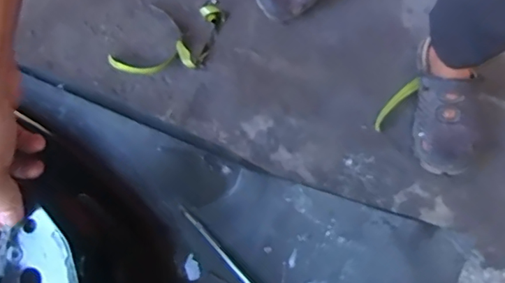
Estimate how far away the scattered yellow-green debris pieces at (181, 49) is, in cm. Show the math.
Edge pixels: (115, 69), (223, 11)
True span ≈ 23.4 cm
Span in the image = √((223 - 115)² + (69 - 11)²) = 123 px
Focal length ≈ 530 px
Depth = focal length × true span / span in the image = 530 × 23.4 / 123 = 100.8 cm
